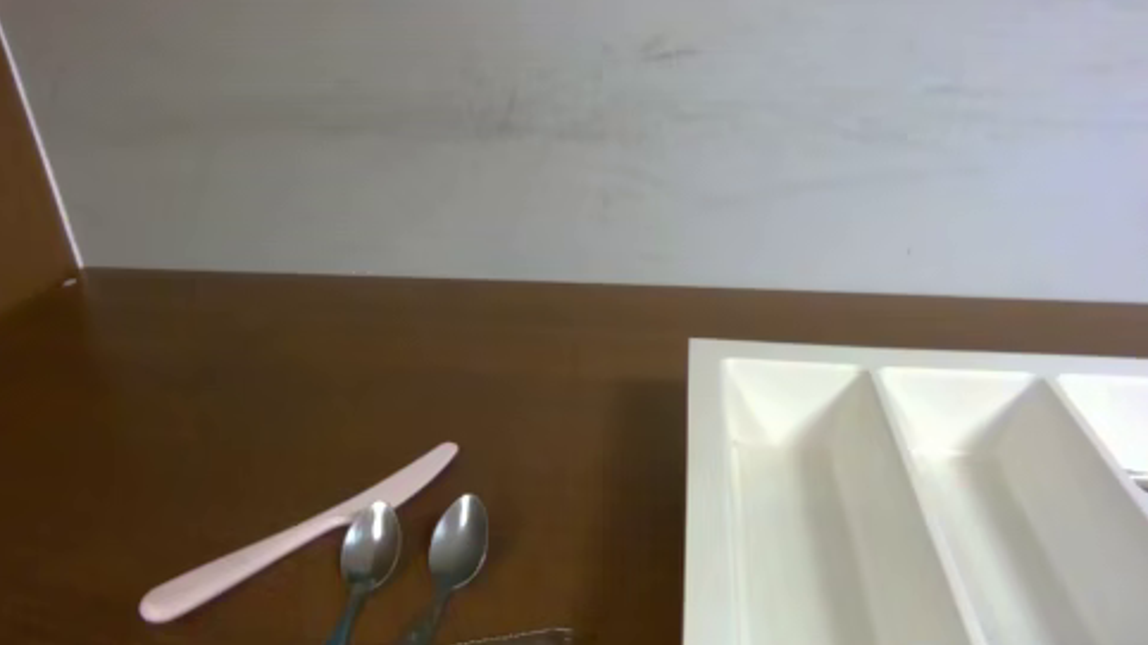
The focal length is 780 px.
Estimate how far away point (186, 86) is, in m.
0.595
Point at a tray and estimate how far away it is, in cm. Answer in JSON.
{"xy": [920, 515], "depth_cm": 30.4}
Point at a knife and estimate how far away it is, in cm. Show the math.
Location: (179, 596)
Opposite edges: (141, 615), (448, 461)
Span in the image = sqrt((448 - 141)**2 + (615 - 461)**2) = 343 px
Actual span ~ 16.4 cm
Distance = focal length * actual span / span in the image = 780 * 16.4 / 343 = 37.3 cm
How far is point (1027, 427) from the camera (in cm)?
38.9
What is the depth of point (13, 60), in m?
0.610
